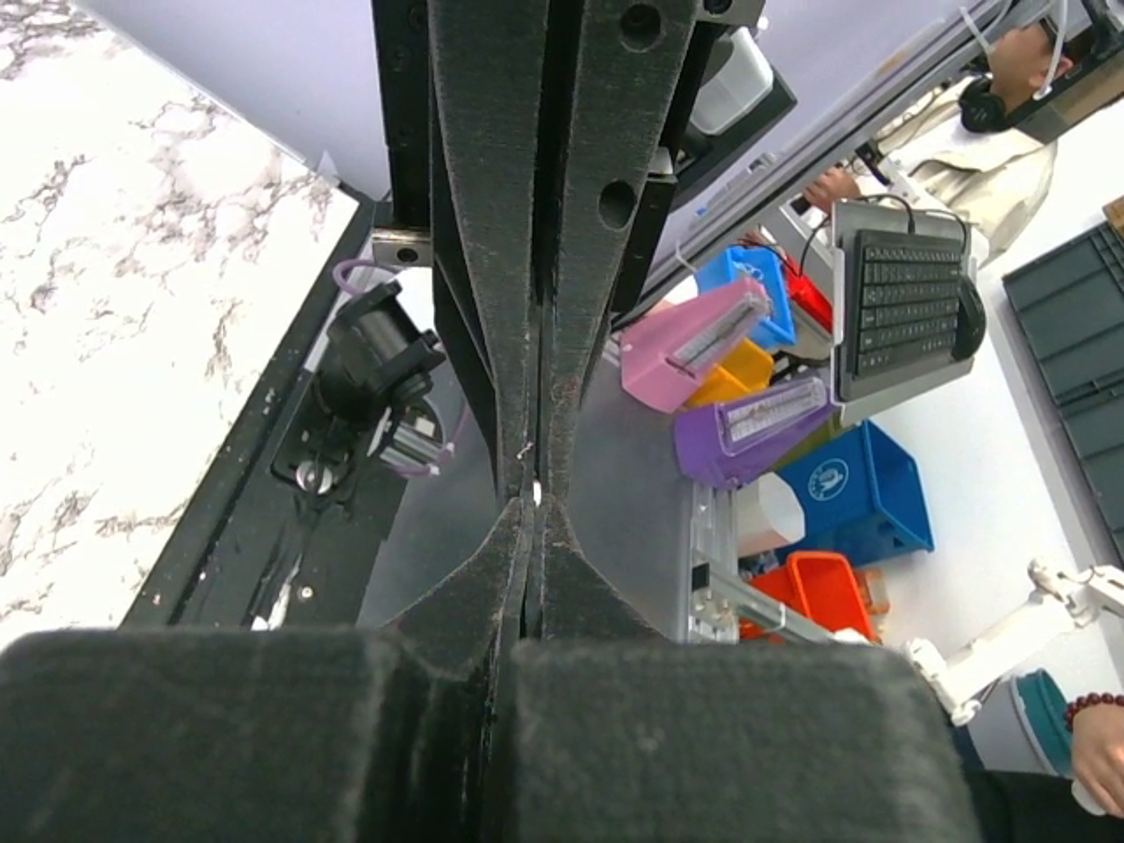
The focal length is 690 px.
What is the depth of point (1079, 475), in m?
2.015
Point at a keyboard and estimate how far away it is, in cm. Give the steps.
Pixel: (903, 276)
Edges: (897, 372), (908, 233)
Apparent size = √((908 − 897)² + (372 − 233)²) = 139 px
True size ≈ 13.3 cm
Distance from the camera = focal length × true size / apparent size = 690 × 13.3 / 139 = 66.0 cm
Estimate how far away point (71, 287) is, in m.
0.519
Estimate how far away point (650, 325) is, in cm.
92.1
